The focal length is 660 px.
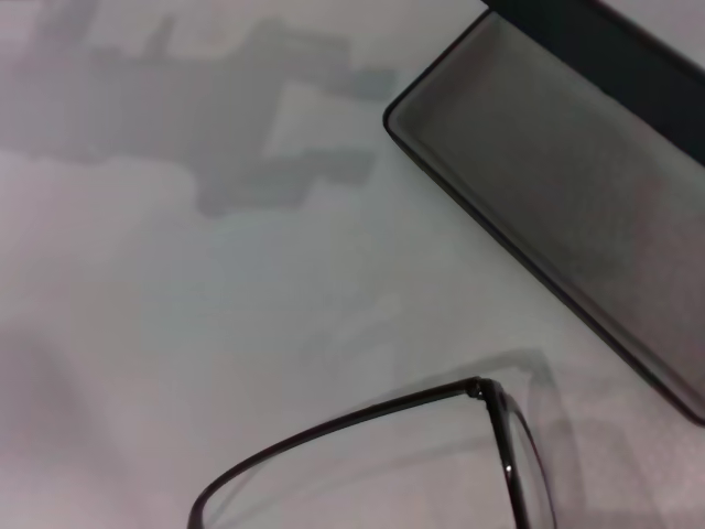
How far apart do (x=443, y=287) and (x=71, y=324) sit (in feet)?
0.558

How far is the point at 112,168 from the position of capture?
314mm

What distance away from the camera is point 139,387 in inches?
10.96

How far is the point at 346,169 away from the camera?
0.270m

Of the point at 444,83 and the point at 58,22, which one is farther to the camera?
the point at 58,22

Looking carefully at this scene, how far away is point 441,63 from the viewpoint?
266mm

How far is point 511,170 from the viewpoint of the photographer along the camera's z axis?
244mm

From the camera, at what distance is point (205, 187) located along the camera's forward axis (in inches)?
11.51

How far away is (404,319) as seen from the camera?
24.5cm

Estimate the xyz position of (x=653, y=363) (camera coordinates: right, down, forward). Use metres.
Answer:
(0.092, 0.030, 0.211)

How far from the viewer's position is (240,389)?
0.858ft

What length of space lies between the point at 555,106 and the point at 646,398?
0.106 metres

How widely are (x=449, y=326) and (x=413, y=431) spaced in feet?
0.127

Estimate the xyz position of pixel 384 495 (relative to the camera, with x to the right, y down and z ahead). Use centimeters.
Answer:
(0.9, 7.9, 23.1)

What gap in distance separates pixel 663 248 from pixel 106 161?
0.243m

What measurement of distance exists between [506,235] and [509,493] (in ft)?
0.286

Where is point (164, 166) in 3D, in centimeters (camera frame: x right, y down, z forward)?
(-8.8, -4.5, 30.4)

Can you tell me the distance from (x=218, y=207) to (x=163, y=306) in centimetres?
4.8

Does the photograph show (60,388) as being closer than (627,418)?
No

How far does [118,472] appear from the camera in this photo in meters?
0.271

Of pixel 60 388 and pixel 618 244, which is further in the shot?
pixel 60 388
